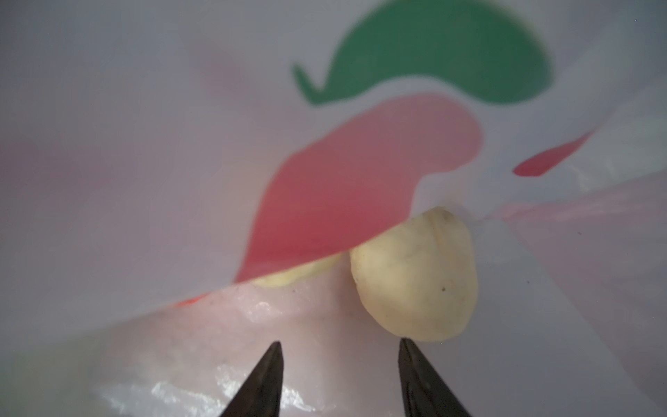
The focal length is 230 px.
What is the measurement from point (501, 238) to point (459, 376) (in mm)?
94

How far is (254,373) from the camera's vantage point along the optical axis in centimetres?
7.6

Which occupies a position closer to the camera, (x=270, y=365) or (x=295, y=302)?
(x=270, y=365)

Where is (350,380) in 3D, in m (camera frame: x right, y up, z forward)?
(0.007, -0.094, 0.145)

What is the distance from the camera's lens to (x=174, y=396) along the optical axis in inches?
5.22

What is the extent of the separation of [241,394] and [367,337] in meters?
0.098

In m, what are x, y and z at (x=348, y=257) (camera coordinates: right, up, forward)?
(0.006, -0.025, 0.157)

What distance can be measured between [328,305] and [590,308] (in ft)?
0.629

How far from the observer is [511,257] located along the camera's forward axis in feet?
0.558

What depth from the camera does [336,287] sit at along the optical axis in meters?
0.153

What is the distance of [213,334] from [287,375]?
5.1 centimetres

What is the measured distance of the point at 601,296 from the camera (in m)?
0.173

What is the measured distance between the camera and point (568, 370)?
161mm

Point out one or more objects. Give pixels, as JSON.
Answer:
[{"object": "plastic bag", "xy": [144, 180]}]

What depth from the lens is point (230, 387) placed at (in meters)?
0.137

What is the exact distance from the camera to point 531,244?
0.174m

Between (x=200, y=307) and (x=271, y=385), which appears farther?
(x=200, y=307)
